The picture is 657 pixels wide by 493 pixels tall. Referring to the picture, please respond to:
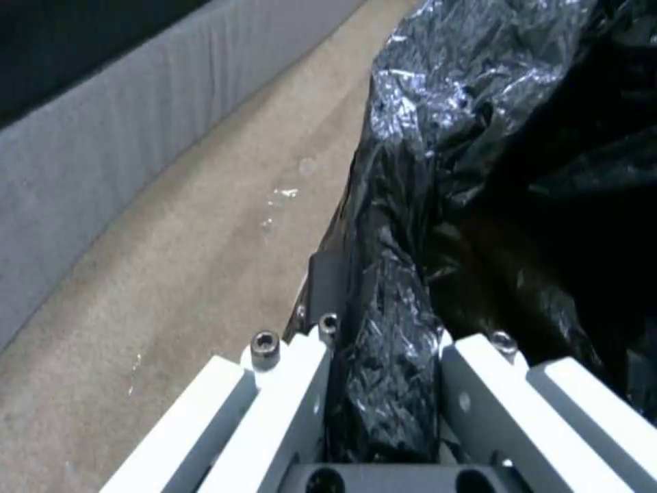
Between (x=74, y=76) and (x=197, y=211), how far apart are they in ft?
0.740

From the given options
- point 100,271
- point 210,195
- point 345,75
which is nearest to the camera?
point 100,271

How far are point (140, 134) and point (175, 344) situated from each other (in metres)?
0.230

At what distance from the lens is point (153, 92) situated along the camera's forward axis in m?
0.468

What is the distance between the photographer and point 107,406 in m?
0.386

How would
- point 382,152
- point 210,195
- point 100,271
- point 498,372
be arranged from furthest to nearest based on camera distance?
point 210,195 > point 100,271 > point 382,152 > point 498,372

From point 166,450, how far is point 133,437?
0.388m

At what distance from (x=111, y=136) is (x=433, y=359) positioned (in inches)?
18.71

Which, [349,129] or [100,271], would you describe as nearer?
[100,271]

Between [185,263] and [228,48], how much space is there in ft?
0.964

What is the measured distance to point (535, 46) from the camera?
0.136m

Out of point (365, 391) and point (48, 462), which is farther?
point (48, 462)

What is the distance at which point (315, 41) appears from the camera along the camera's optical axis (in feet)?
2.835

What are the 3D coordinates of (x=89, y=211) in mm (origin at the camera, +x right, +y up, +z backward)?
(-316, 34, -438)

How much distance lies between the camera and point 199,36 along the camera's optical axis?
509mm

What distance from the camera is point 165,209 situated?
0.540 m

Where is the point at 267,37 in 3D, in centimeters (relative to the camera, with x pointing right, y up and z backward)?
(-12.2, 31.9, -67.6)

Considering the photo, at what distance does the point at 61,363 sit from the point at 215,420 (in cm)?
44.5

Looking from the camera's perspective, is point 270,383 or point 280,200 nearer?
point 270,383

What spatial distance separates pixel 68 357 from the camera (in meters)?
0.401

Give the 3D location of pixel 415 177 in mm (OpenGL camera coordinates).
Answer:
(33, 20, -125)

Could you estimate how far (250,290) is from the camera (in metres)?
0.501

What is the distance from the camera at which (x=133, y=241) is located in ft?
1.634
